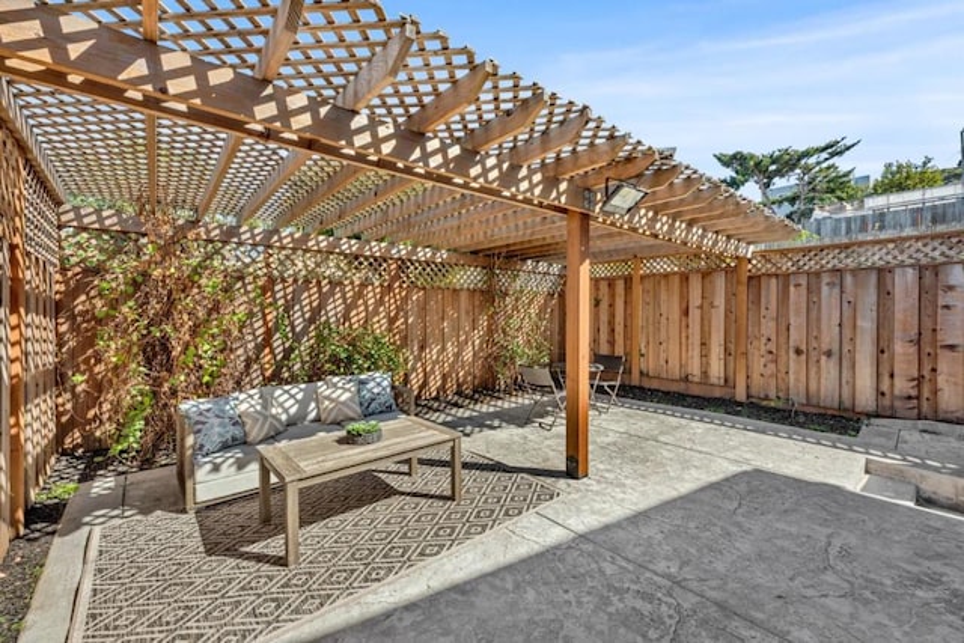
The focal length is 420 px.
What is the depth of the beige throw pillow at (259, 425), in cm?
335.4
